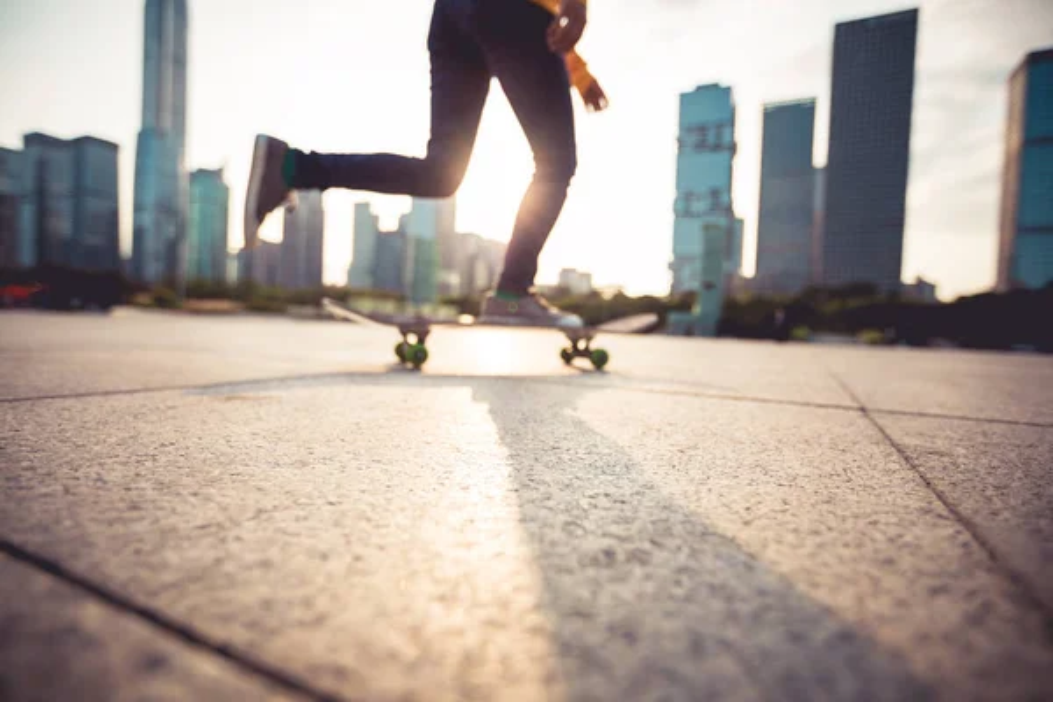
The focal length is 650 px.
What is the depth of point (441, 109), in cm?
151.1
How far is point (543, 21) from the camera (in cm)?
149.5
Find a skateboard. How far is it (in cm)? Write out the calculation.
Position in the image: (423, 327)
Opposite edges: (322, 306), (609, 355)
Size in pixels = √((609 - 322)² + (355 - 306)²) = 291 px
Physical size ≈ 70.0 cm
Distance from the camera = focal length · physical size / size in pixels = 650 · 70.0 / 291 = 156.4 cm
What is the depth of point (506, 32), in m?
1.491
